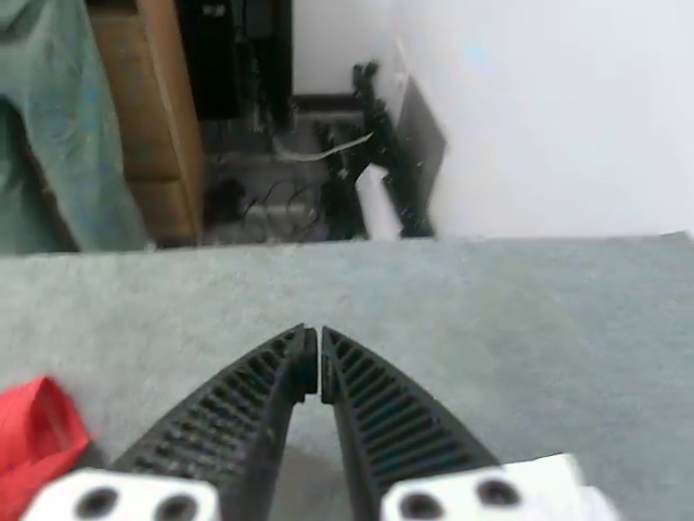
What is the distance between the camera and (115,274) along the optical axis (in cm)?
37.8

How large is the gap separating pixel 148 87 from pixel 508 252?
841 millimetres

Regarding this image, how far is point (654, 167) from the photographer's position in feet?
1.741

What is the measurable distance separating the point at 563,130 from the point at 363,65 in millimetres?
1086

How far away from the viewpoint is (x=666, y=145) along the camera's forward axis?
515 mm

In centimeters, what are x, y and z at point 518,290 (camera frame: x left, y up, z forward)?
(-13.8, -2.7, 38.6)

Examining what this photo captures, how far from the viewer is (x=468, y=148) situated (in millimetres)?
983

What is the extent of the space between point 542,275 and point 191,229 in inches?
41.18

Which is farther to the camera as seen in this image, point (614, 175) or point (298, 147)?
point (298, 147)

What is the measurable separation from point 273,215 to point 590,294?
1104 millimetres

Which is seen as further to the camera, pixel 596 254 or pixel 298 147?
pixel 298 147

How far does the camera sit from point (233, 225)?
1.382 meters

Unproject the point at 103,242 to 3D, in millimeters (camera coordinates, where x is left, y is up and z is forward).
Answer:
(480, 27, 996)

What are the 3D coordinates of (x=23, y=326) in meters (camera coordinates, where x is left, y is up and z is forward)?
(0.226, -0.049, 0.351)

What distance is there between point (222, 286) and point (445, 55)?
0.888m

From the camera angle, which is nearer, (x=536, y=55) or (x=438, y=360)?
(x=438, y=360)

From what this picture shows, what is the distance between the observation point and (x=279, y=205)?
1432 mm

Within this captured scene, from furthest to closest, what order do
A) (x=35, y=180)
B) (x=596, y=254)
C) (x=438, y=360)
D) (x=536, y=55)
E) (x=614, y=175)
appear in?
(x=35, y=180)
(x=536, y=55)
(x=614, y=175)
(x=596, y=254)
(x=438, y=360)

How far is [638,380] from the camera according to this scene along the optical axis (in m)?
0.348

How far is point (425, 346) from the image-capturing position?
355 millimetres

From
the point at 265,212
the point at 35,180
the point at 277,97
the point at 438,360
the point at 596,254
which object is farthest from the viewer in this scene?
the point at 277,97

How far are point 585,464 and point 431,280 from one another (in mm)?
159

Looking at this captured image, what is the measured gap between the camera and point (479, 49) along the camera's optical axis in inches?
35.98
